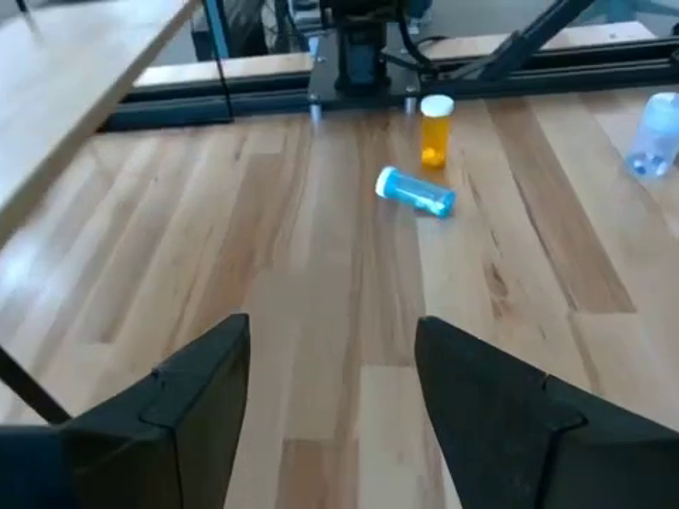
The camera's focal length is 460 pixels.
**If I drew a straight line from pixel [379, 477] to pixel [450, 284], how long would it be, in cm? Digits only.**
14.5

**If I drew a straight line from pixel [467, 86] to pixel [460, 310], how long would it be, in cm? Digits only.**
30.8

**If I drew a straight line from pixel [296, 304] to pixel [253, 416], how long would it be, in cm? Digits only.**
8.8

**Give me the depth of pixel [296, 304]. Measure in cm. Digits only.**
33.3

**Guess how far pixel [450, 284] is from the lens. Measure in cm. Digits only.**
33.6

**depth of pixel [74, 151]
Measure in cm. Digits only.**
24.9

